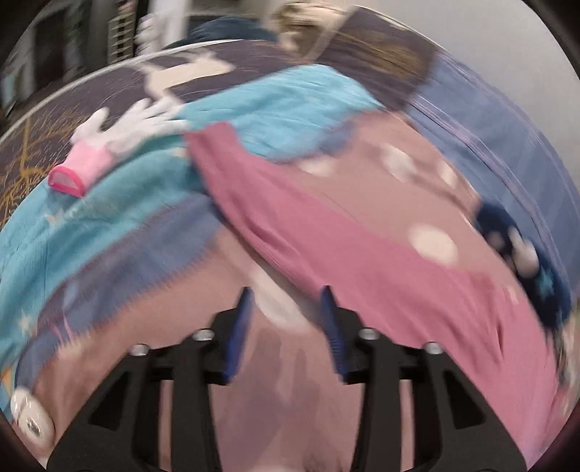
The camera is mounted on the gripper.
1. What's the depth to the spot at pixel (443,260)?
The spot at pixel (443,260) is at a depth of 212 millimetres.
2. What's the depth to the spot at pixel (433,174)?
The spot at pixel (433,174) is at a depth of 370 millimetres.
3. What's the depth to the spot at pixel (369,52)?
The spot at pixel (369,52) is at a depth of 638 millimetres.
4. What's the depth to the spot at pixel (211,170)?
The spot at pixel (211,170) is at a depth of 181 millimetres.
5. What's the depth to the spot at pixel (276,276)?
The spot at pixel (276,276) is at a depth of 159 millimetres.
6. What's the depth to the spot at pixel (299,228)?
The spot at pixel (299,228) is at a depth of 190 millimetres.
